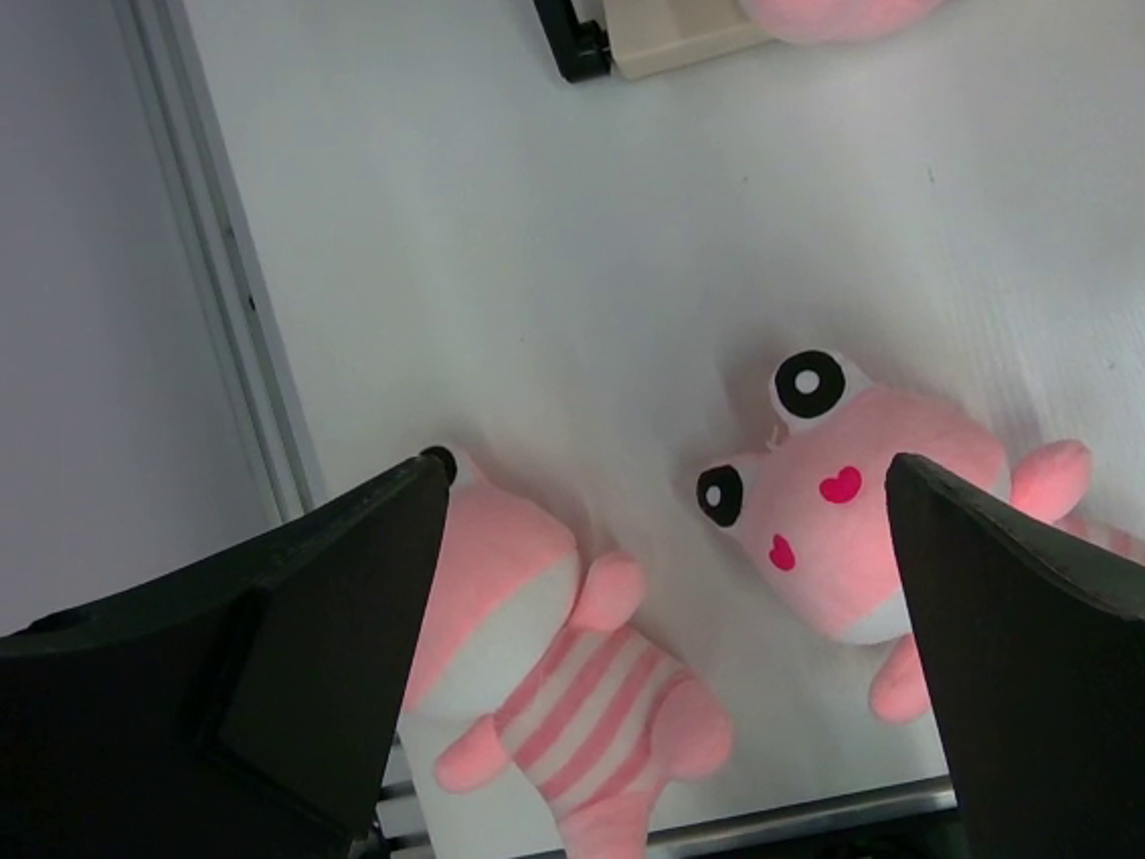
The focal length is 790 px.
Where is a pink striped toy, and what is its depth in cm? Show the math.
Pixel: (533, 657)
Edges: (466, 791), (609, 553)
Size in the image = sqrt((609 - 466)^2 + (791 - 553)^2) = 278 px
Actual size ≈ 12.7 cm
Depth = focal length * actual size / size in the image = 790 * 12.7 / 278 = 36.1 cm
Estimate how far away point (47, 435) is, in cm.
37.5
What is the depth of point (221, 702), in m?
0.08
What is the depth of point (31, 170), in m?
0.41
